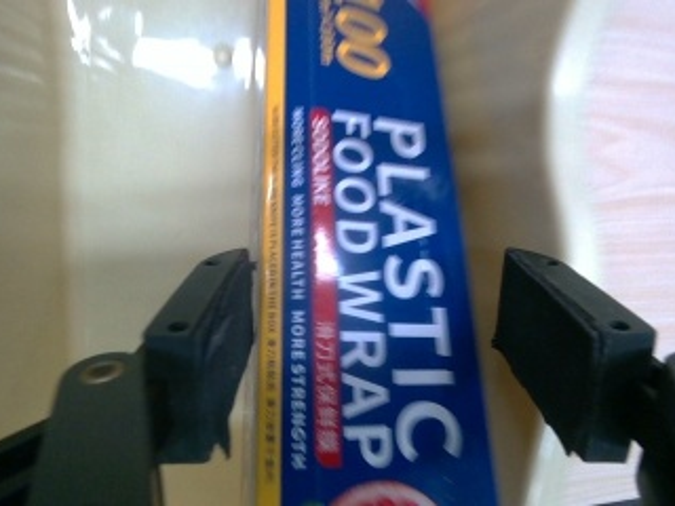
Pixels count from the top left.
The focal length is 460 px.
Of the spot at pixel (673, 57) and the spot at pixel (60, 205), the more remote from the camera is the spot at pixel (673, 57).
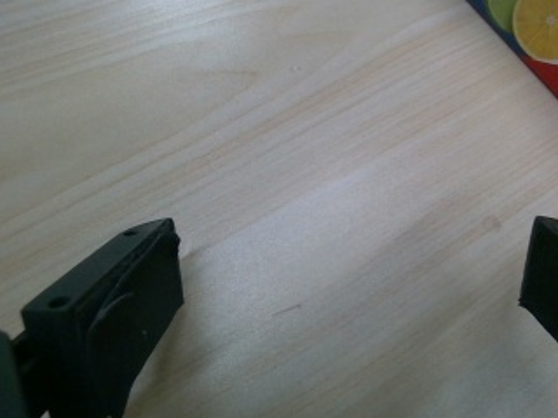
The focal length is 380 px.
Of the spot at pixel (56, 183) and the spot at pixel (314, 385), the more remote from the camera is the spot at pixel (56, 183).
